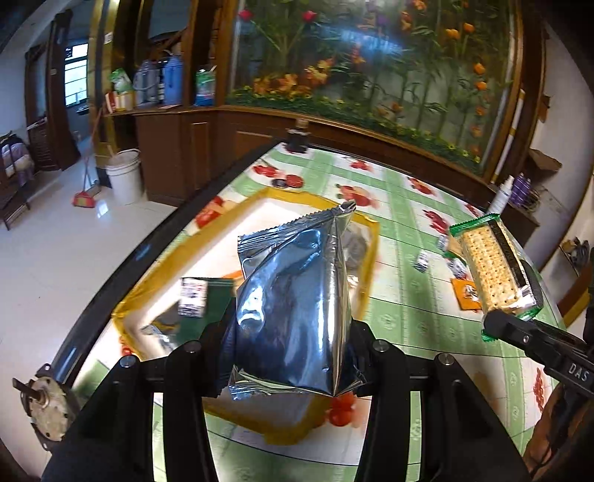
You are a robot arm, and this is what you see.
please estimate depth for the yellow tray seen at 319,202
Answer: 33.1 cm.
Find the distance between the white bucket and the camera.
Answer: 138.2 cm.
is there a silver foil snack bag here
Answer: Yes.
